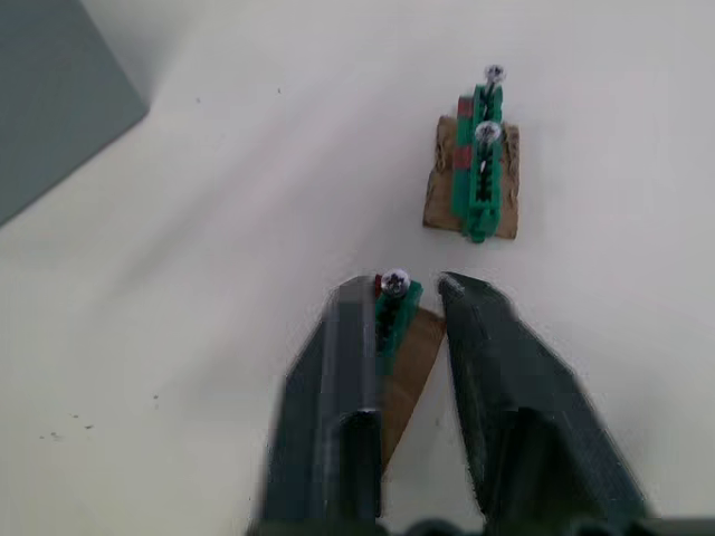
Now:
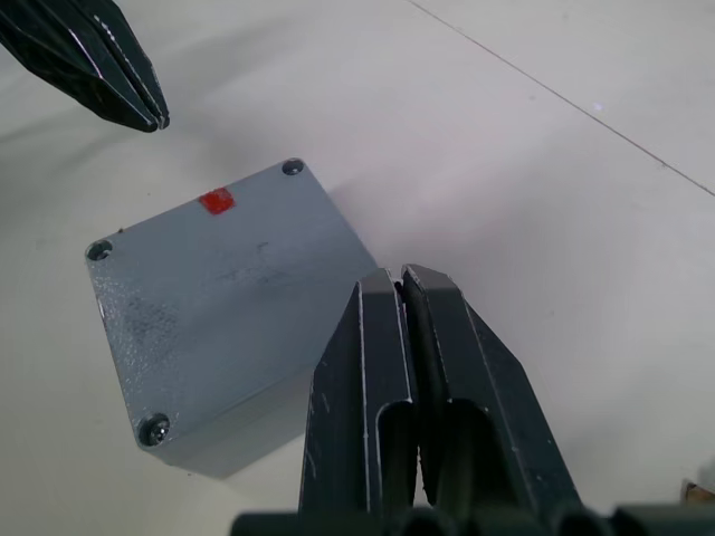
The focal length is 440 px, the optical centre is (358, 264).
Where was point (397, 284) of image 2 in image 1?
on the gripper
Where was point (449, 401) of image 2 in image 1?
on the gripper
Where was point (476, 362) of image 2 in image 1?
on the gripper
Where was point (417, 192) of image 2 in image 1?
out of view
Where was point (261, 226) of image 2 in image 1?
out of view
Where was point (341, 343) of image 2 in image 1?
on the gripper
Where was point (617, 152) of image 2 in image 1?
out of view
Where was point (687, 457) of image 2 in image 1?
[433, 84]
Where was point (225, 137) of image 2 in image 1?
out of view
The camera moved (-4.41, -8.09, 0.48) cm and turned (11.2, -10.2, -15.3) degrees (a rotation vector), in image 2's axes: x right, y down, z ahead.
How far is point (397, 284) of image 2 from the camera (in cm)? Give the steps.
In image 1: it moves with the camera, so can't triangulate
Depth by eye ≈ 9.5 cm
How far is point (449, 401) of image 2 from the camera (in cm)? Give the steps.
In image 1: it moves with the camera, so can't triangulate
Depth by eye ≈ 6.0 cm
